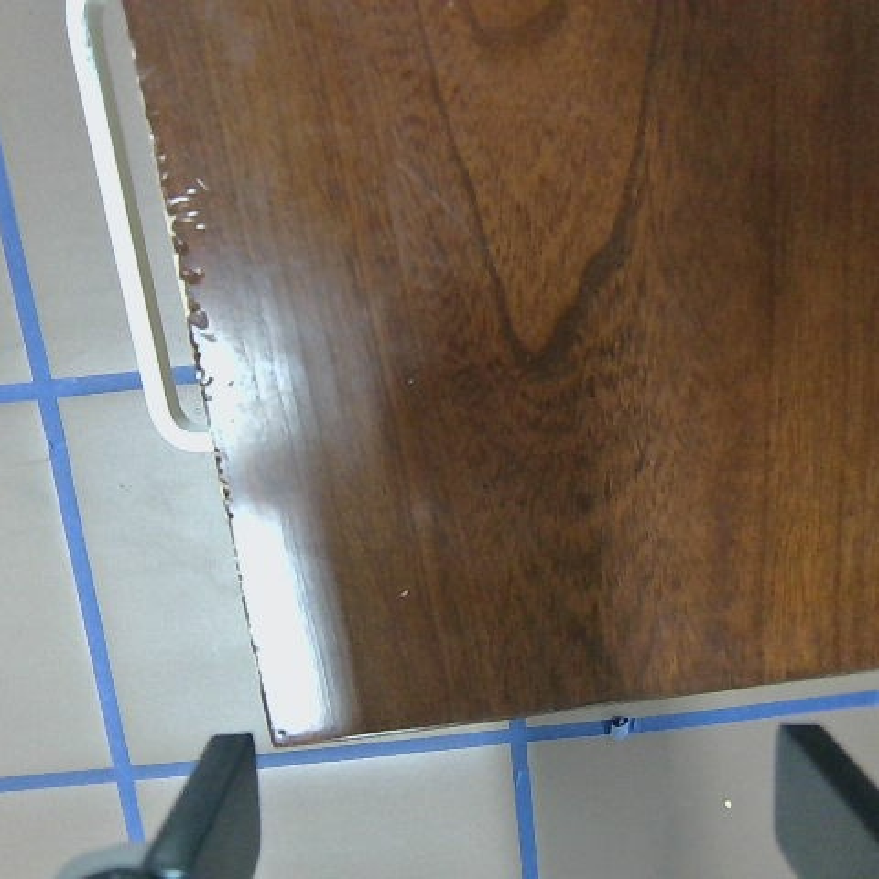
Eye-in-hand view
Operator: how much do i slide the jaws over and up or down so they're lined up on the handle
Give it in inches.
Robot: left 4.3 inches, up 1.8 inches
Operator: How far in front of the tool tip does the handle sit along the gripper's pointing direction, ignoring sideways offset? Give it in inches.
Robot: 6.0 inches
